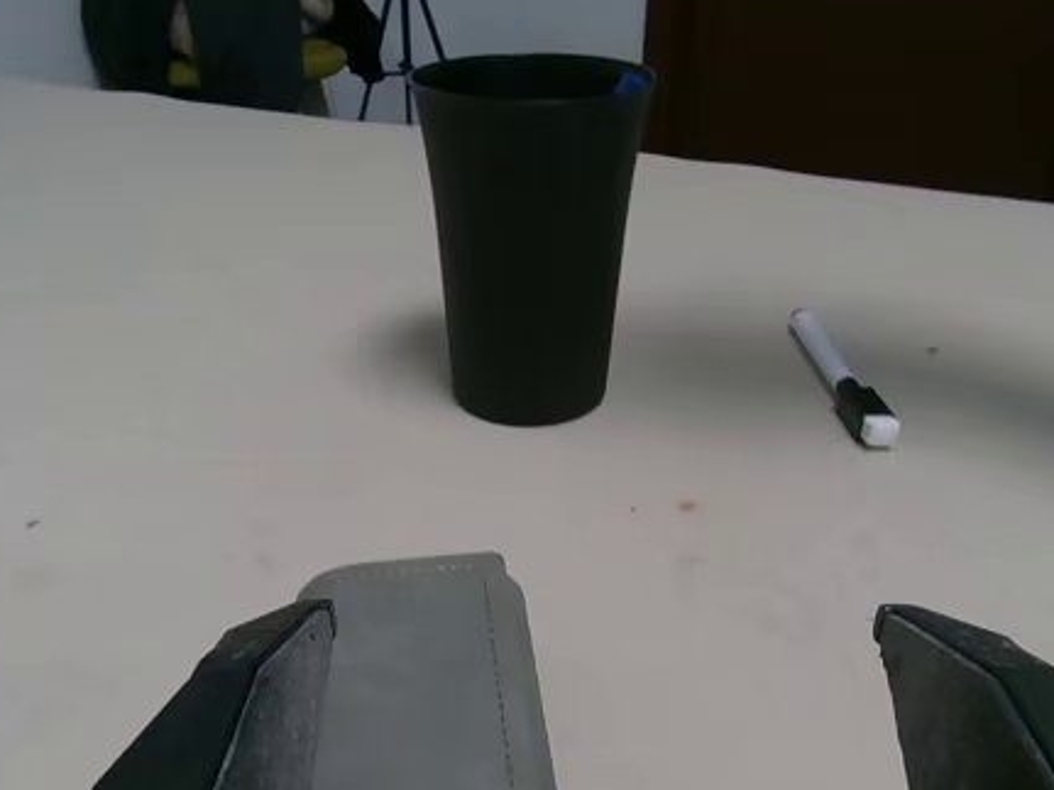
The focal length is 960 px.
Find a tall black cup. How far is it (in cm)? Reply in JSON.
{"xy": [529, 243], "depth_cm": 30.9}
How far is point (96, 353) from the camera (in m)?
0.408
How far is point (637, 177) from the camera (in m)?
0.623
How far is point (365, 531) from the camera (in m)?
0.301
